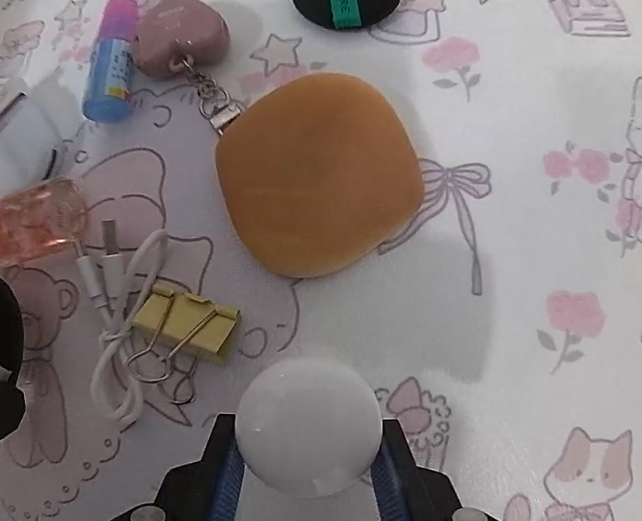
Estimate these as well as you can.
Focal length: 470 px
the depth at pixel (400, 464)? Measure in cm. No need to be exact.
about 10 centimeters

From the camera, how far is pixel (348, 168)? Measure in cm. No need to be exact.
about 15 centimeters

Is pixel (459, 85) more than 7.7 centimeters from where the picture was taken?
yes

